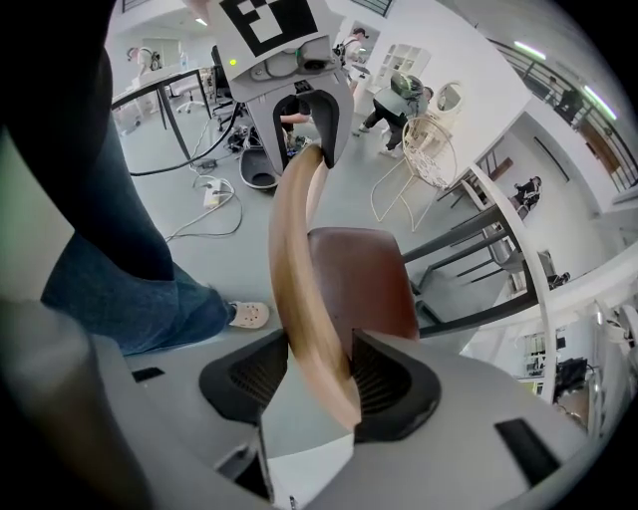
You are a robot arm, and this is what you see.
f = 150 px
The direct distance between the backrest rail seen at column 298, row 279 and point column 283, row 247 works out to 25mm.
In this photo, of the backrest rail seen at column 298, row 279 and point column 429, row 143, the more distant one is point column 429, row 143.
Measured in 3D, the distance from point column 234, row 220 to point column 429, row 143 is 2866mm.
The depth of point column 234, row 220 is 814mm.
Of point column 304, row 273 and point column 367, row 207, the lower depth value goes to point column 304, row 273.
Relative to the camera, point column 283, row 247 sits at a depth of 106mm.
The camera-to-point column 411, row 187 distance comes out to 1522mm.
